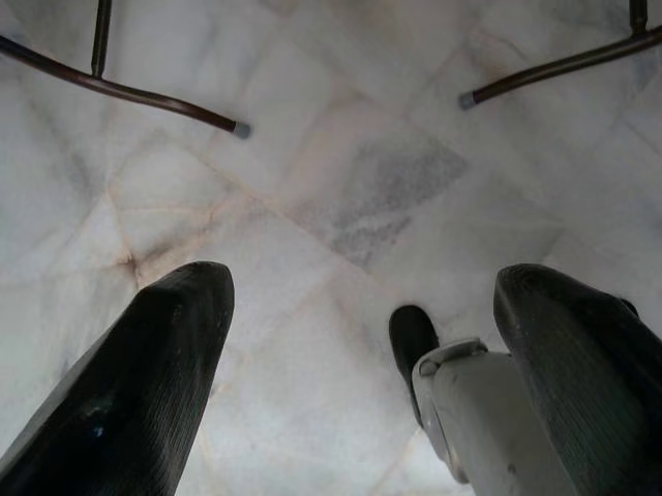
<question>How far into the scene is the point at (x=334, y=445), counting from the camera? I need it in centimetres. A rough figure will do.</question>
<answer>66 cm.</answer>
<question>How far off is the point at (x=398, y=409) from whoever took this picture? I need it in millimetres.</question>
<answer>656 mm.</answer>
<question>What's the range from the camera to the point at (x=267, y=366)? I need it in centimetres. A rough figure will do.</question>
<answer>68 cm.</answer>
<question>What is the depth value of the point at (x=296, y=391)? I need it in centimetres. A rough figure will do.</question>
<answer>67 cm.</answer>
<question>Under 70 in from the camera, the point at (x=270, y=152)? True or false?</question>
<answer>True.</answer>
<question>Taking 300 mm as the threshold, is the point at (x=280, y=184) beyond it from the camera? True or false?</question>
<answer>True.</answer>
